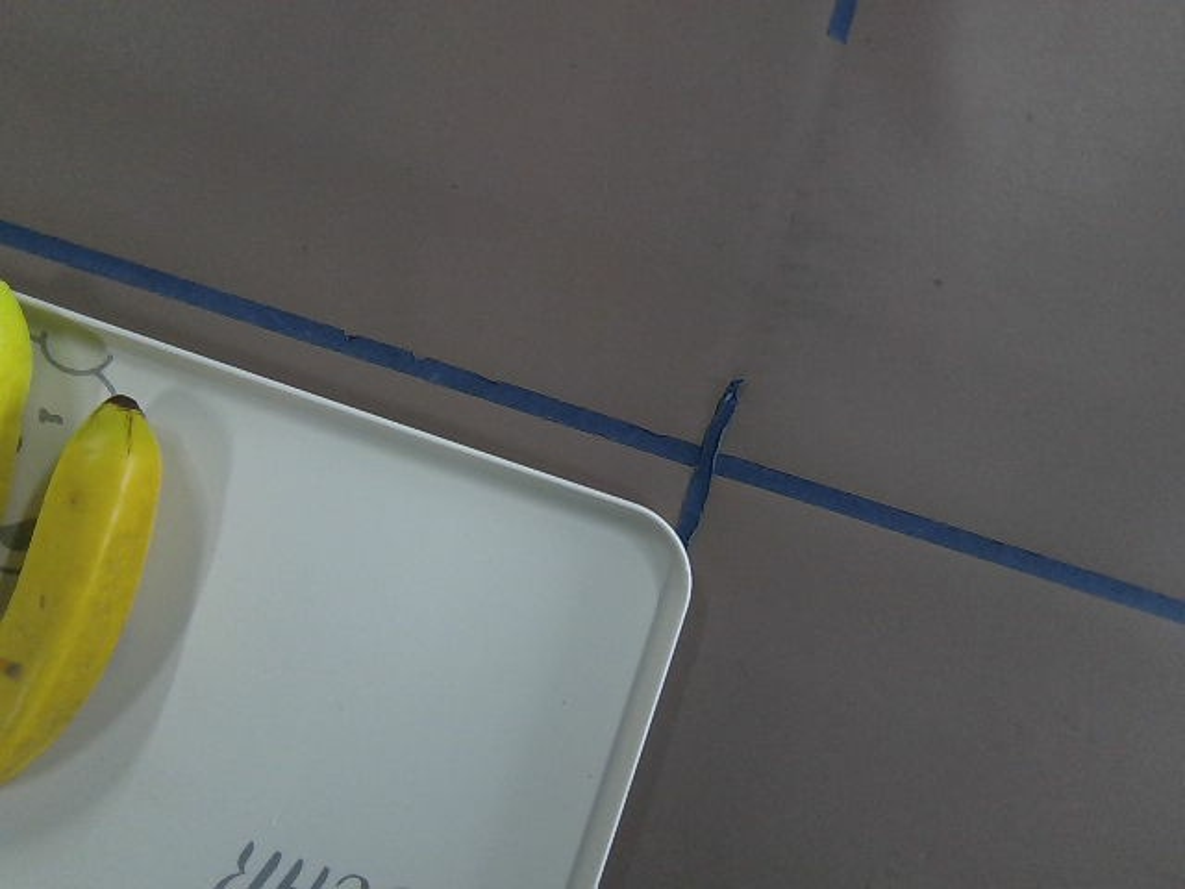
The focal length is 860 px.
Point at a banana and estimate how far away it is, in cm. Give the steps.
Position in the image: (67, 612)
Edge pixels: (8, 779), (138, 406)
Apparent size = √((138 - 8)² + (779 - 406)²) = 395 px
Real size ≈ 14.9 cm
Depth = focal length × real size / apparent size = 860 × 14.9 / 395 = 32.4 cm
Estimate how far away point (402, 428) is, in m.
0.362
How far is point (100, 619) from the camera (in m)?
0.333
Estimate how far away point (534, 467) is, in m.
0.374
